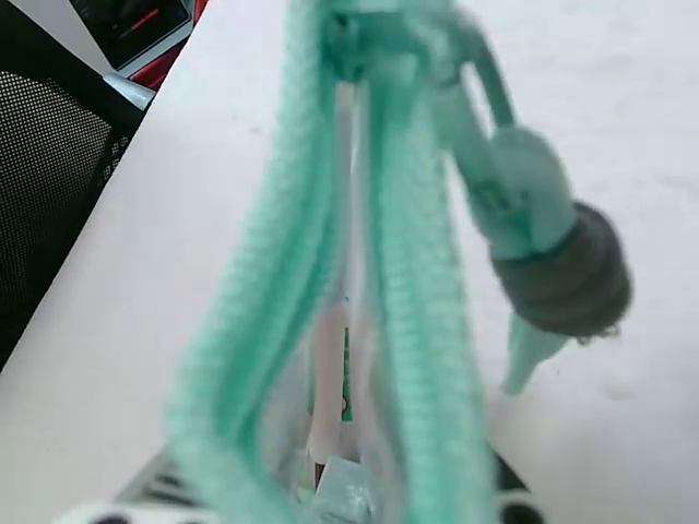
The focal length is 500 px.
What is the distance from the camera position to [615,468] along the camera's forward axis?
0.568ft

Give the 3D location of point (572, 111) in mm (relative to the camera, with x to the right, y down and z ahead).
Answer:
(101, -61, 213)

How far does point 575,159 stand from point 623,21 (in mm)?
67

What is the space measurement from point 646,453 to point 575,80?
151 mm

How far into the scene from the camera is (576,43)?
0.727 ft

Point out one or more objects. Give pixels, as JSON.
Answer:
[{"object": "pen", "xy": [328, 361]}]

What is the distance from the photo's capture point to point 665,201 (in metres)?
0.19

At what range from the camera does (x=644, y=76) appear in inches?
8.03

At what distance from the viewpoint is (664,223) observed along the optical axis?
7.35 inches

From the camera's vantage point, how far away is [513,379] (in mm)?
197

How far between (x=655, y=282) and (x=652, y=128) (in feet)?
0.20

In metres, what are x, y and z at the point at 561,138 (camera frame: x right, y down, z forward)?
(0.096, -0.050, 0.212)

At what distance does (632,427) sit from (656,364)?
0.079 feet

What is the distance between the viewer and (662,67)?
0.662 ft

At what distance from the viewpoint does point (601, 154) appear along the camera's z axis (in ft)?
0.67
